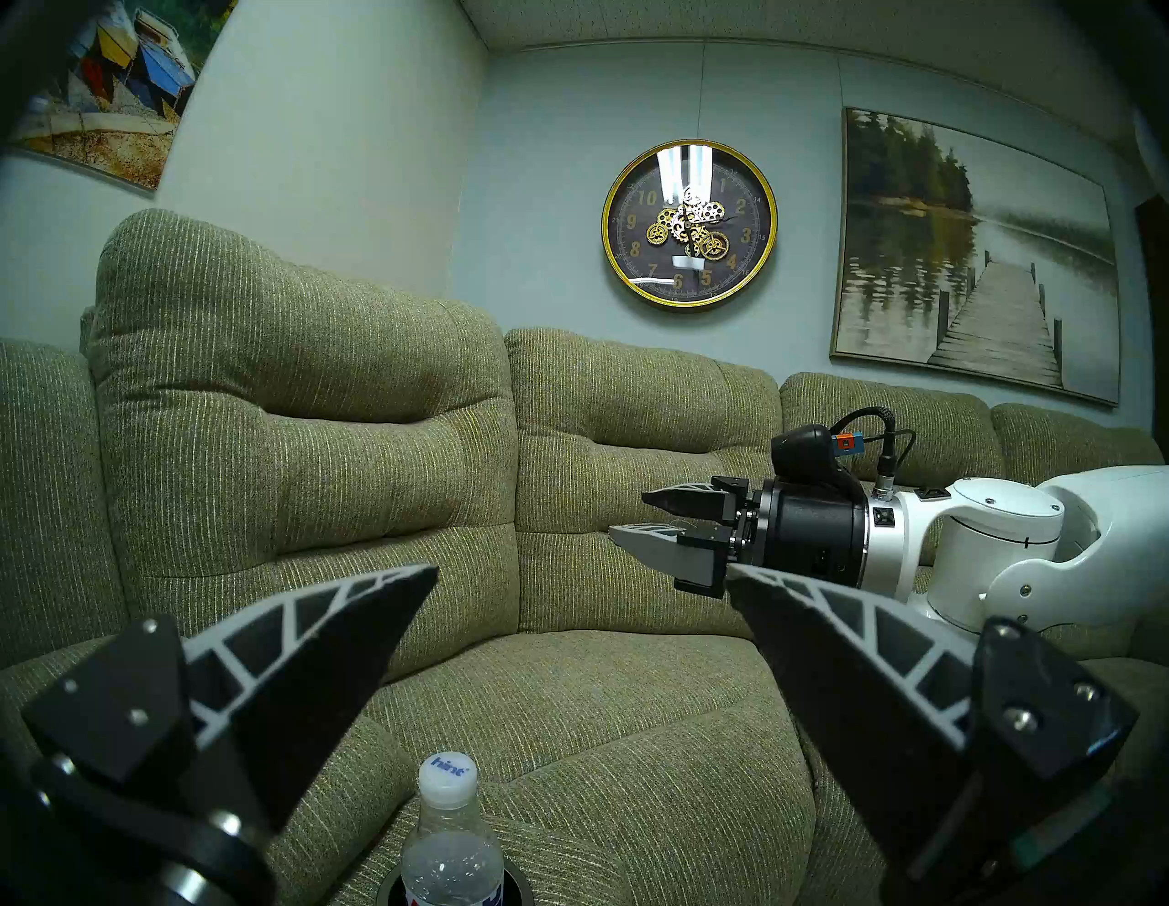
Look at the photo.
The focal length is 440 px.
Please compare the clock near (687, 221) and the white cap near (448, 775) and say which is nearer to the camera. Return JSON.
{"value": "white cap"}

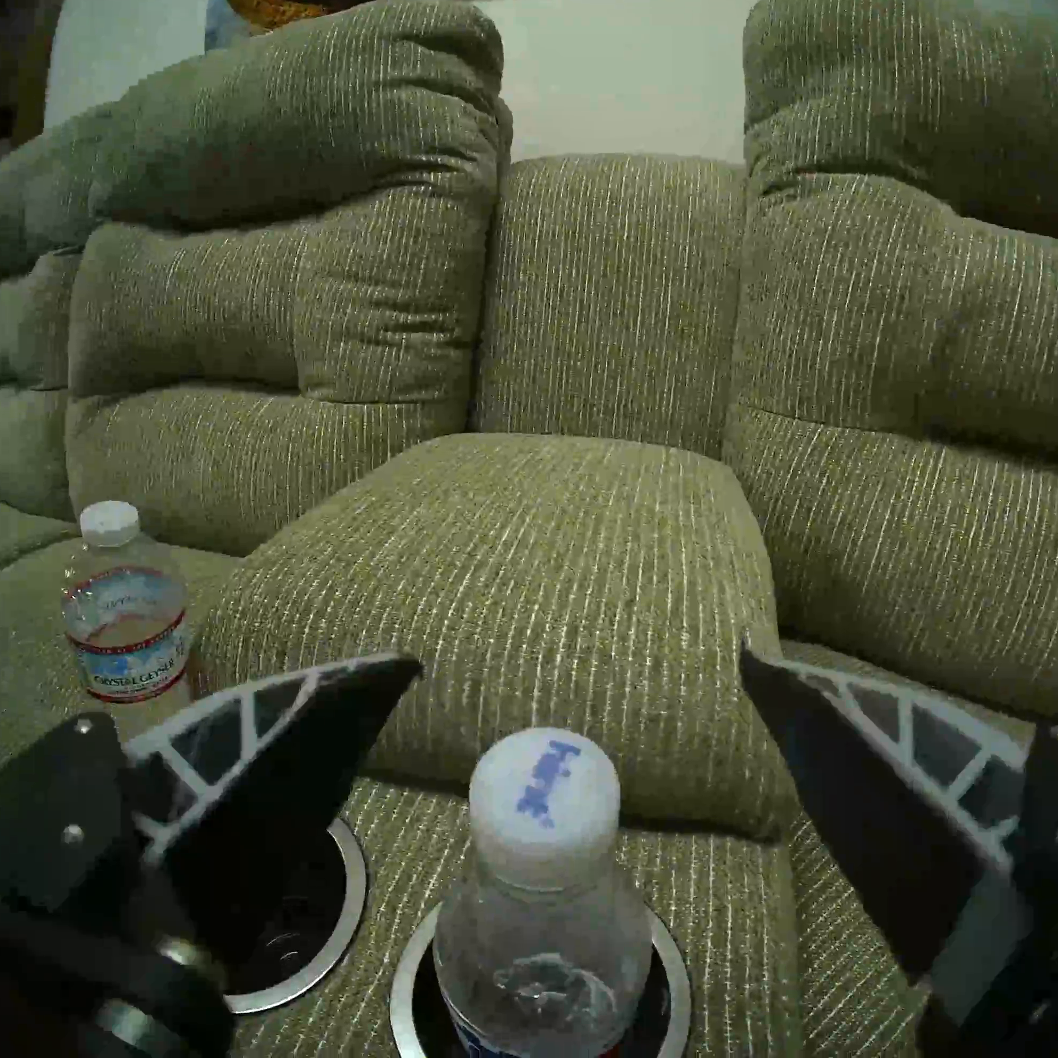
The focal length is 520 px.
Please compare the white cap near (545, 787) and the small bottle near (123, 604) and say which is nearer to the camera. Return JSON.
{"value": "white cap"}

